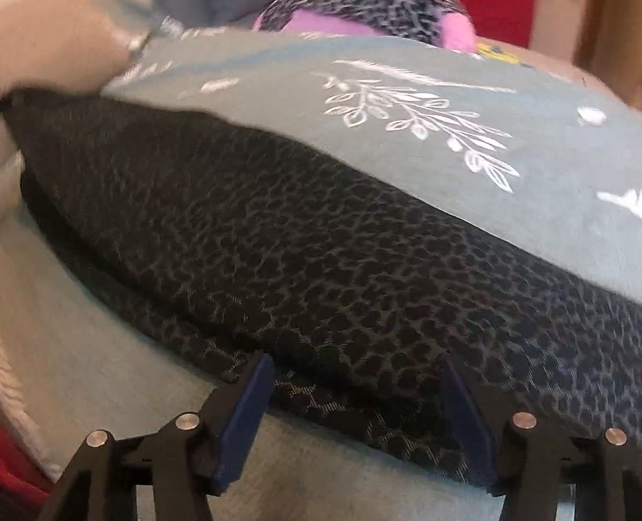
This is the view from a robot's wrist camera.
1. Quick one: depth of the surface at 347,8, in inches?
The surface at 347,8 sits about 31.1 in away.
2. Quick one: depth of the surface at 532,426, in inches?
The surface at 532,426 sits about 2.4 in away.
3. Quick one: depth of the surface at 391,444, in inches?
The surface at 391,444 sits about 4.4 in away.
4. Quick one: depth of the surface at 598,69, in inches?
The surface at 598,69 sits about 110.2 in away.
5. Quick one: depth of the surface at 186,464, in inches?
The surface at 186,464 sits about 2.3 in away.
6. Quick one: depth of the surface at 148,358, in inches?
The surface at 148,358 sits about 6.0 in away.
